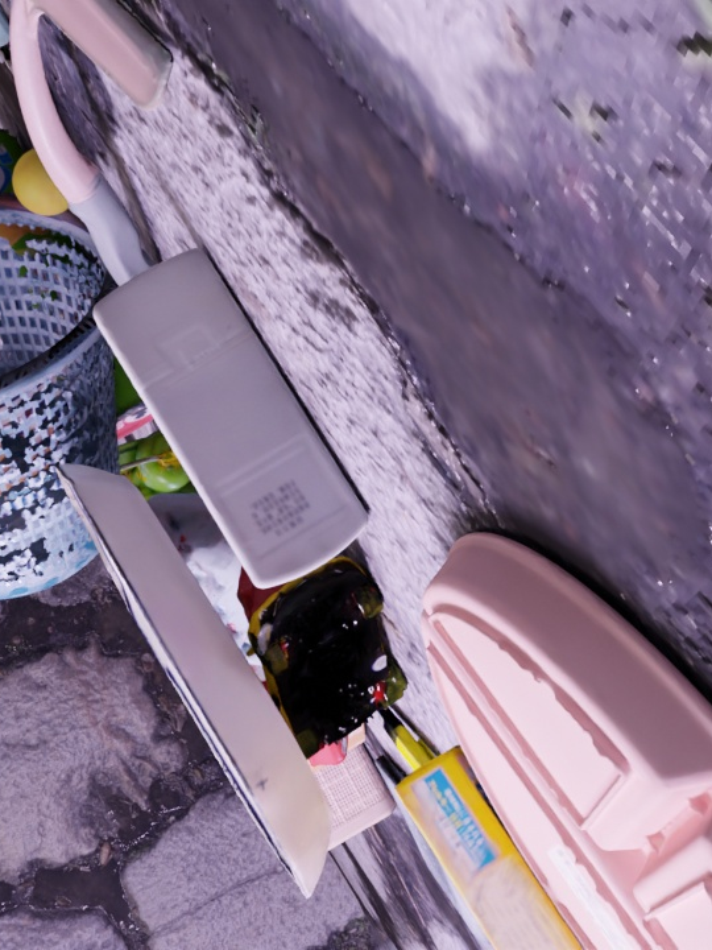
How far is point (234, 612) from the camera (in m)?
0.696
